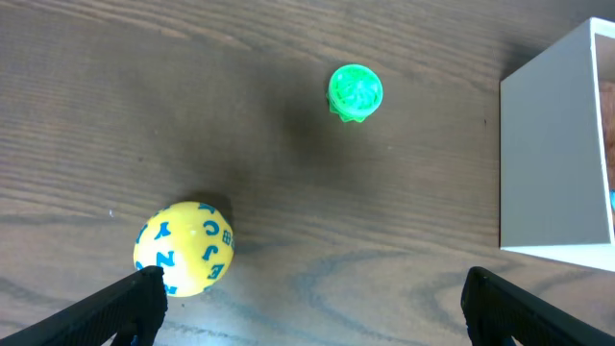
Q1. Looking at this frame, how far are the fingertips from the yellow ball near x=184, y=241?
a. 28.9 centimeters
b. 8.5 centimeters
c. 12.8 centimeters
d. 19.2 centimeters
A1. c

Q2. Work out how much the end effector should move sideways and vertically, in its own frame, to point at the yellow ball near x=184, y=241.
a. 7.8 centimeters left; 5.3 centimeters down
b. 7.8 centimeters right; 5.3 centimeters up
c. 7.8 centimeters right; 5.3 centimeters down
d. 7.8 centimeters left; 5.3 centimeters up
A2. a

